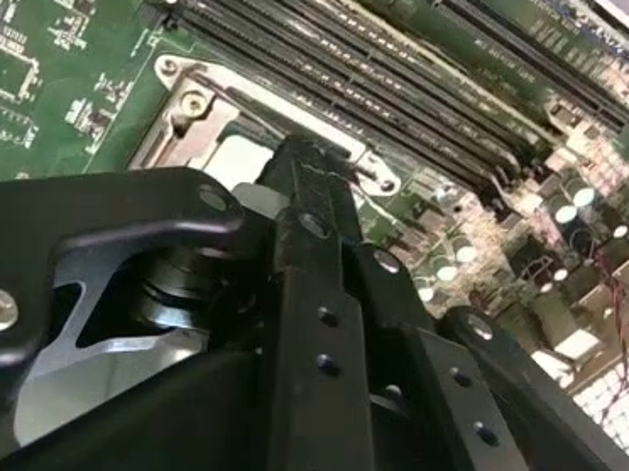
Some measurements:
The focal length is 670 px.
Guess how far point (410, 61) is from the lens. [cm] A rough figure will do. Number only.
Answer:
23
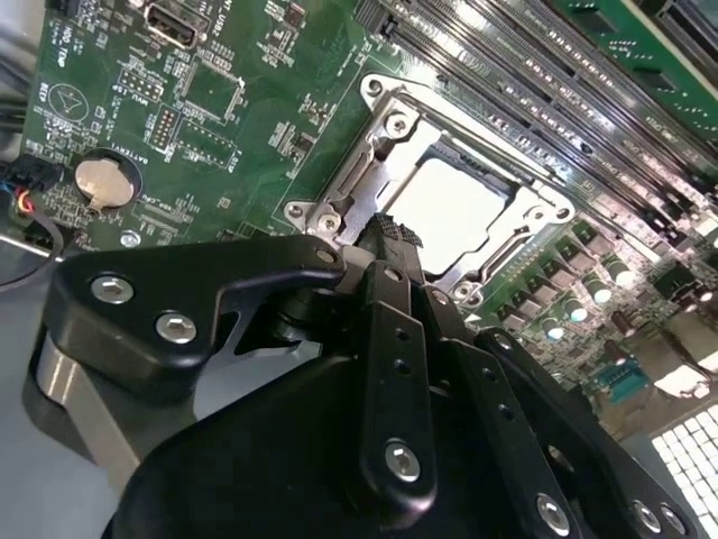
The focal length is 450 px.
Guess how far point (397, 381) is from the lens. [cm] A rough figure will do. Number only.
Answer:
8
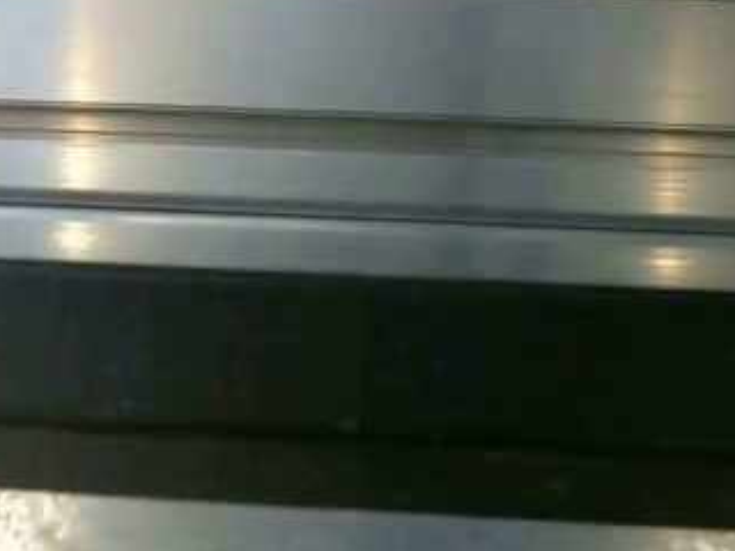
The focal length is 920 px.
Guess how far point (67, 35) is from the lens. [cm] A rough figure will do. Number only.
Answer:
22
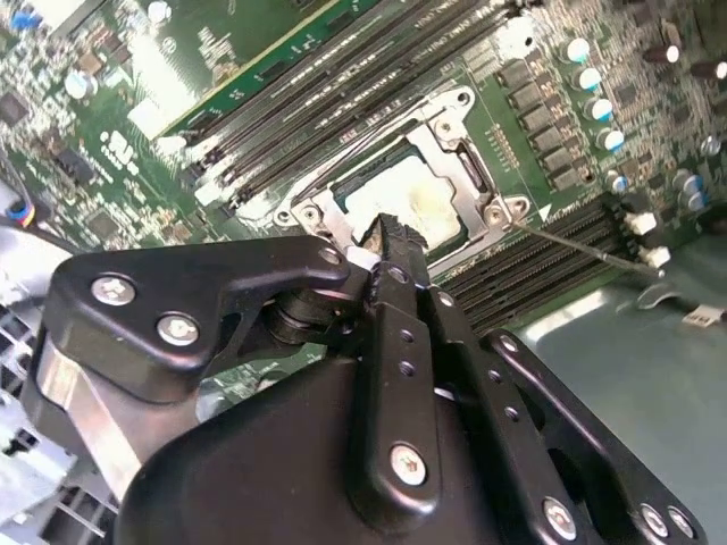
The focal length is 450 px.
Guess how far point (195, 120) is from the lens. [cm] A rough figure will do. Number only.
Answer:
17
